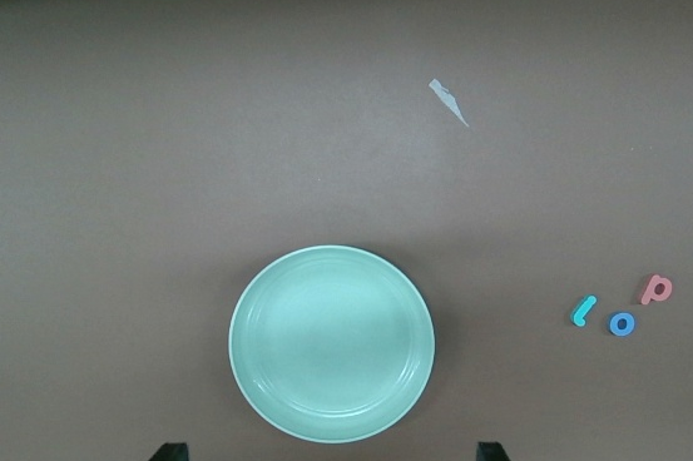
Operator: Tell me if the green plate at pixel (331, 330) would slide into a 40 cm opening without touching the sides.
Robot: yep
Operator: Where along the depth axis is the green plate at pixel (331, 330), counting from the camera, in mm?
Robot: approx. 486 mm
